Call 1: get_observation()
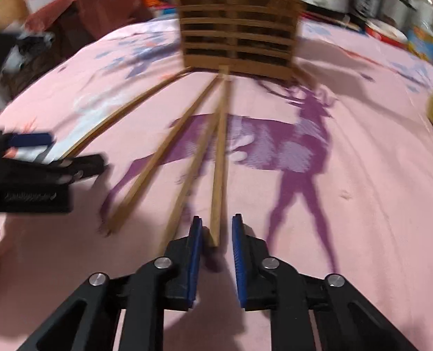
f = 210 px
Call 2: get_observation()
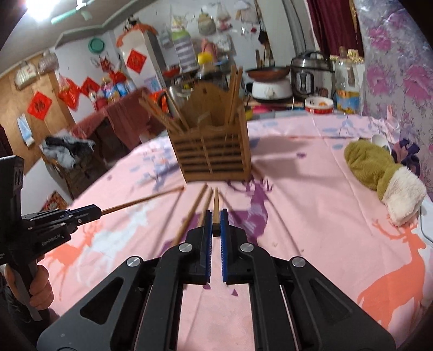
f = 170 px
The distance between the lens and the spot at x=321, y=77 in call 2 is 60.6 cm.
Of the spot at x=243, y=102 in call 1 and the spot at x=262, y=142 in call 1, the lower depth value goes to the spot at x=262, y=142 in call 1.
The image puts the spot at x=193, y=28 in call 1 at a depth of 20.8 cm.
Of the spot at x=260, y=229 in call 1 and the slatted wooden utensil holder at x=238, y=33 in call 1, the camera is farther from the slatted wooden utensil holder at x=238, y=33 in call 1.
